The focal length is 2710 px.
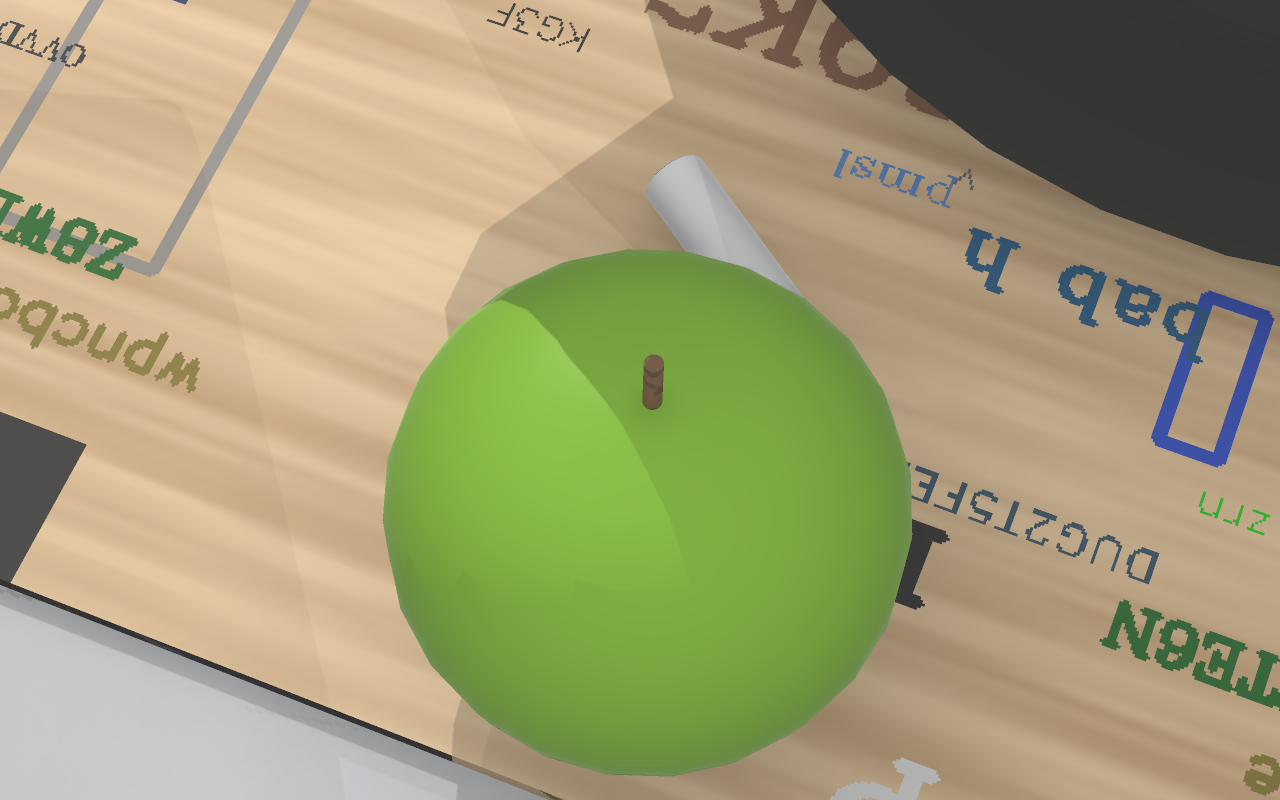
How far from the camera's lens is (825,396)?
34.7cm

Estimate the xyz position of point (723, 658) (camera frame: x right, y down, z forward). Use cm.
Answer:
(1.0, 3.2, 34.0)

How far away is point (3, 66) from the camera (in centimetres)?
44.0

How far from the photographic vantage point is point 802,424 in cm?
34.3

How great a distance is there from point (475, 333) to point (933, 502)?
0.283 ft

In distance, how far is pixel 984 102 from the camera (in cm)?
42.2

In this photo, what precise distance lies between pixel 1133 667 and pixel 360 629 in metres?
0.113

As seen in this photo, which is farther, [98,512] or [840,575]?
[98,512]

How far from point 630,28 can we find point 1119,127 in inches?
3.22

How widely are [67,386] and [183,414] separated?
1.9 centimetres

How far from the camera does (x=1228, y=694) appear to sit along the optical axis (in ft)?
1.291

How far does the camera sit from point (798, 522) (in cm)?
33.9

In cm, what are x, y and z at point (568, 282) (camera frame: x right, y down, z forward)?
(-0.9, -1.5, 35.5)

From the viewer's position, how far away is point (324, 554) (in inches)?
15.81

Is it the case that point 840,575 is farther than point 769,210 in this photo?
No

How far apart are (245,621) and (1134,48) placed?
0.167 metres

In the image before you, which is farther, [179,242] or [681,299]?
[179,242]

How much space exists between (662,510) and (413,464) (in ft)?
0.121

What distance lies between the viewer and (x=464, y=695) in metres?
0.359

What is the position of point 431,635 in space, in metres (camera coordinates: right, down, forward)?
(-0.027, 0.031, 0.354)

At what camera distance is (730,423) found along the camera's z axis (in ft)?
1.114
